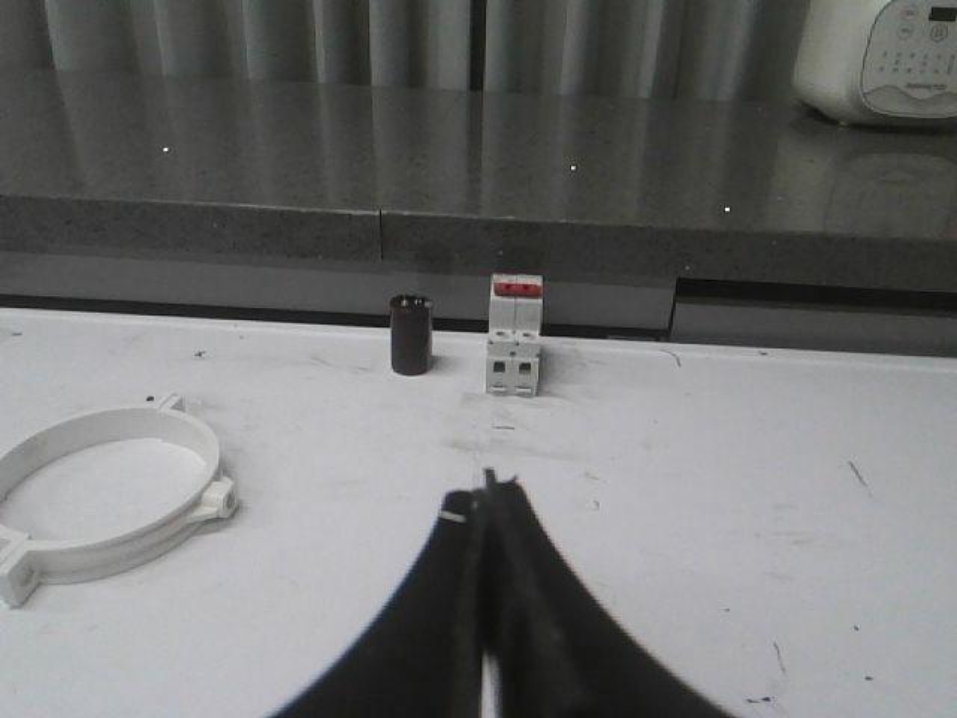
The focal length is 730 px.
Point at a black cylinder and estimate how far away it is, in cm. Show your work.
Position in the image: (408, 332)
Edge pixels: (411, 295), (411, 376)
Apparent span = 376 − 295 = 81 px
Real span ≈ 5.7 cm
Distance = focal length × real span ÷ apparent span = 730 × 5.7 ÷ 81 = 51.4 cm
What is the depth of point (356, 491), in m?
0.410
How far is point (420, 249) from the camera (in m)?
0.558
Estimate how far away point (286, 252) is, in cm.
56.2
